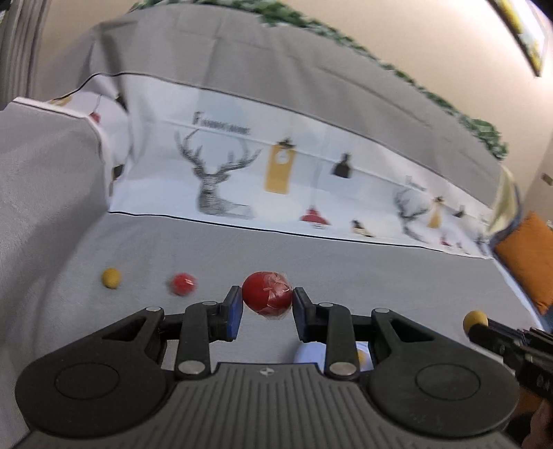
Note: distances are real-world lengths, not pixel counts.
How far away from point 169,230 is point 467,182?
3.424ft

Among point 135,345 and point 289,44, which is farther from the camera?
point 289,44

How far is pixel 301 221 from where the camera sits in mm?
595

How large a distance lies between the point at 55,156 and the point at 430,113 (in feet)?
3.01

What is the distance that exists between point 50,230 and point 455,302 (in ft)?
2.66

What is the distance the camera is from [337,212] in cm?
65.7

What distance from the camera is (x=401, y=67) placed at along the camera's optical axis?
65.9cm

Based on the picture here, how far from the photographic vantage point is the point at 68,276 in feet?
0.84

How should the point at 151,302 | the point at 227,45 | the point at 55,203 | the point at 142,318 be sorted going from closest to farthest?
the point at 142,318 → the point at 55,203 → the point at 151,302 → the point at 227,45

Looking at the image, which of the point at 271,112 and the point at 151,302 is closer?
the point at 151,302

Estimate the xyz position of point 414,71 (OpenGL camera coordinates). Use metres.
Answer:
(0.508, 0.560, -0.668)

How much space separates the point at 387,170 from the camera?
2.191 ft

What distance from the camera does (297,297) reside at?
0.416 ft

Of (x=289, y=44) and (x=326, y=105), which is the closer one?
(x=289, y=44)

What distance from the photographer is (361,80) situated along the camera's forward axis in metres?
0.55

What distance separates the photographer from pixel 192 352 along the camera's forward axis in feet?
0.22

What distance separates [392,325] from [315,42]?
2.111 ft

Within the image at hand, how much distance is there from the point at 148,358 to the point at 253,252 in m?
0.40

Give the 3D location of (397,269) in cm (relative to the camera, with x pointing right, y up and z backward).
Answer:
(30.9, -9.4, -56.3)

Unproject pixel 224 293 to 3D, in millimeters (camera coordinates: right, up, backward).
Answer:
(-65, -90, -358)

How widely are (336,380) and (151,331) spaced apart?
0.197 feet

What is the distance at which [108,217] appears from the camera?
1.268 feet

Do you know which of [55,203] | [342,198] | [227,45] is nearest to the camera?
[55,203]
